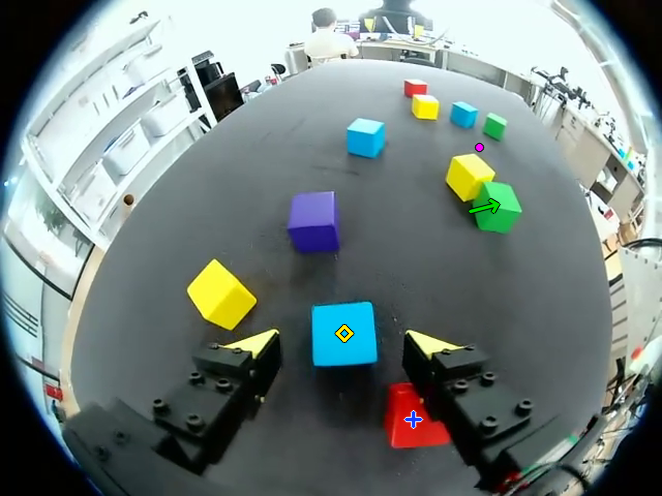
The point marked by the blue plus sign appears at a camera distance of seven centimetres.
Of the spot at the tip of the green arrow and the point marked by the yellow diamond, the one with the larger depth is the spot at the tip of the green arrow.
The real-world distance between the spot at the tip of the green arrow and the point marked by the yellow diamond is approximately fourteen centimetres.
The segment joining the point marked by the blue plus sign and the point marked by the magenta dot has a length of thirty centimetres.
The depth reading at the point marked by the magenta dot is twenty-two centimetres.
